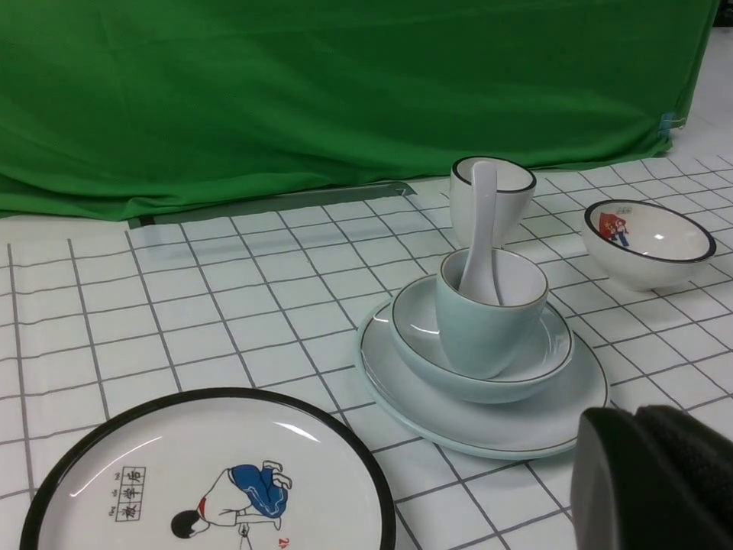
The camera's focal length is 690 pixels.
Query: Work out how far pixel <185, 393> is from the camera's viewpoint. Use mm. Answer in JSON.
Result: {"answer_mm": 439}
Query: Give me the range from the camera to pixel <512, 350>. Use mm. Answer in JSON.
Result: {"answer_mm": 466}
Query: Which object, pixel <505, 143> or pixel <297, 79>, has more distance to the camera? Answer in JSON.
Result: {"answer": "pixel <505, 143>"}
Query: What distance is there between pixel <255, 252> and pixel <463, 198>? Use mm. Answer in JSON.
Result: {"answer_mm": 196}
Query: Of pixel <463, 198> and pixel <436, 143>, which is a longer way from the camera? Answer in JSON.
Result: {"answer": "pixel <436, 143>"}
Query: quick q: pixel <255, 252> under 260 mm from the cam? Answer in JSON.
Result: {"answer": false}
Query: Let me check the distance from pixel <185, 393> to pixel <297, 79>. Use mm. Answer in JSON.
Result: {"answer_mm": 362}
